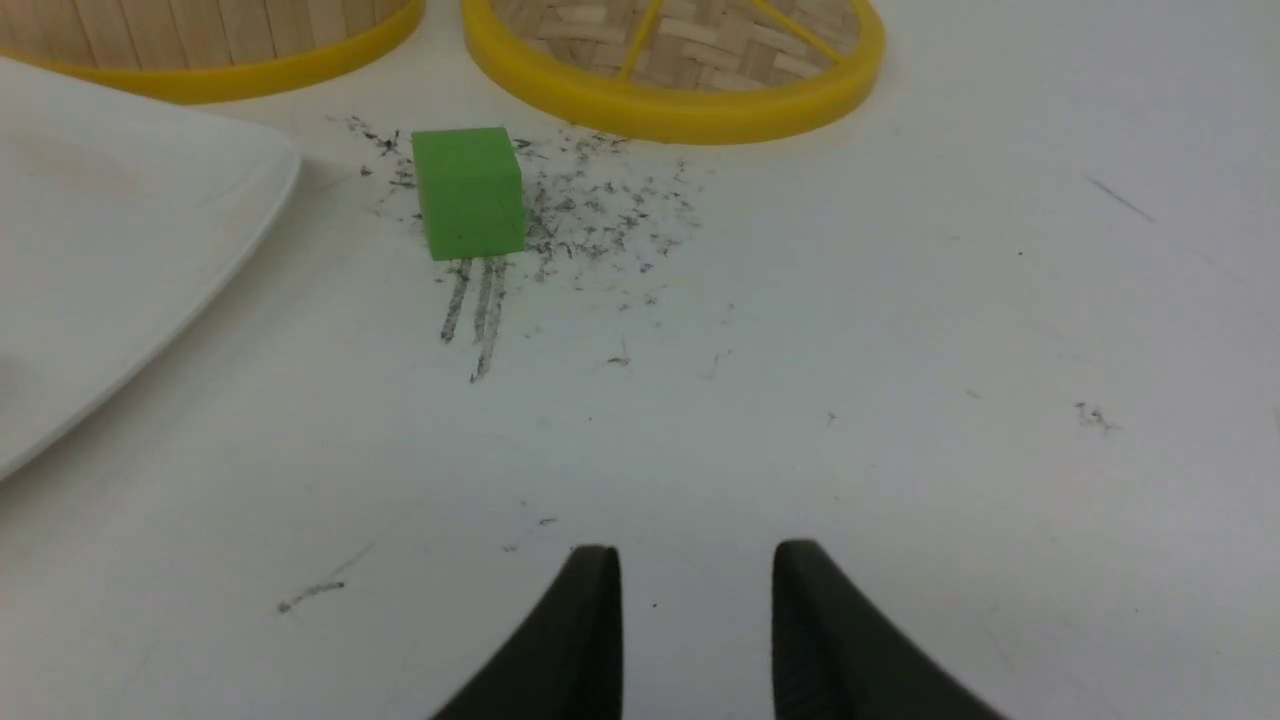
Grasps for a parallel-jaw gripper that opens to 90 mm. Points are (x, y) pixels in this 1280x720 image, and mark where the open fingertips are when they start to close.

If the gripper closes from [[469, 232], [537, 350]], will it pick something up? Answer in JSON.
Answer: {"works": false, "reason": "finger_hits_object"}

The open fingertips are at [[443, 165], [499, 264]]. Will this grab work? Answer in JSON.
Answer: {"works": true}

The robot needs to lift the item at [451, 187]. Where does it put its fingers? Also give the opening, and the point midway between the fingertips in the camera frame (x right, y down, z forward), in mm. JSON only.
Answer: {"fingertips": [[391, 218], [545, 207]], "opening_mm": 58, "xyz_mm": [-72, -62, 345]}

